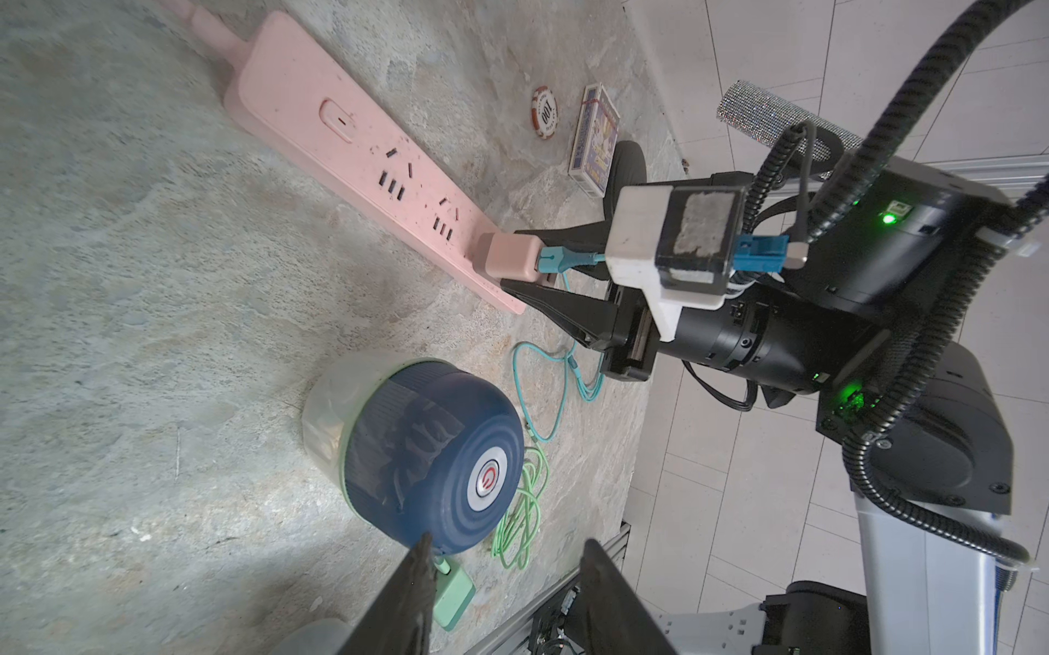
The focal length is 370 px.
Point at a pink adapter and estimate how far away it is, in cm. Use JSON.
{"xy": [296, 101], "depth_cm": 16.8}
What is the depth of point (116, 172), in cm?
14.1
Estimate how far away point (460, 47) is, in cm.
25.4
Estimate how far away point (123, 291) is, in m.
0.148
